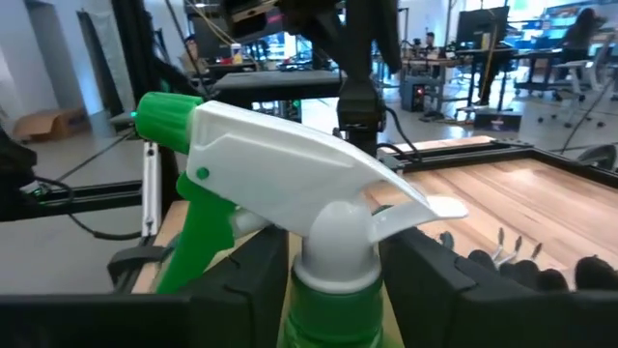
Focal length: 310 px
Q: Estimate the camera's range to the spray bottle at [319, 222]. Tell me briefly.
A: 3.6 in, roughly.
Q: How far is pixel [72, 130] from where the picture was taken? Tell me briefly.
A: 183.0 in from the camera.
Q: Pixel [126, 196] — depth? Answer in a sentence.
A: I'd say 20.8 in.
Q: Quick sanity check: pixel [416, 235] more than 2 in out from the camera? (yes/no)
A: yes
